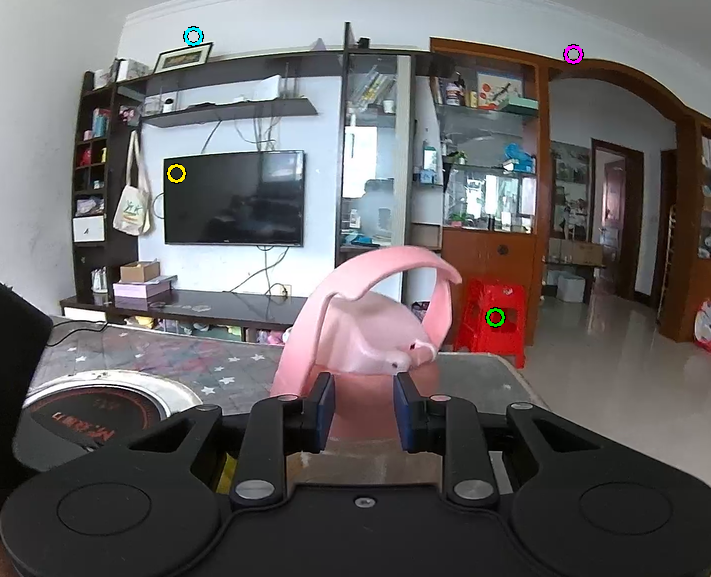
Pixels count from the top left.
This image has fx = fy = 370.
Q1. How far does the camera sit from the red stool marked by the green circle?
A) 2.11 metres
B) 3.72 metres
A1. A)

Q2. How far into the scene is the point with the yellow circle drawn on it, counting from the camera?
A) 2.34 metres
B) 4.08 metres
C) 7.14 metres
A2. A)

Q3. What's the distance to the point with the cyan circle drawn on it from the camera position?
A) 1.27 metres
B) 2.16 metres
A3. B)

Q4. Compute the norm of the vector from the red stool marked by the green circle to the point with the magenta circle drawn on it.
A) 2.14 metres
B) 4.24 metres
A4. A)

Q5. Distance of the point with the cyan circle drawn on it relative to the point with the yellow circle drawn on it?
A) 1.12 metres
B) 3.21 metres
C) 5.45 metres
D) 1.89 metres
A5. A)

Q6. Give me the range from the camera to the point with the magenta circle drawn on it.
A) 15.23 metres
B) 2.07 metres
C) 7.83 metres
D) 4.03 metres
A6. B)

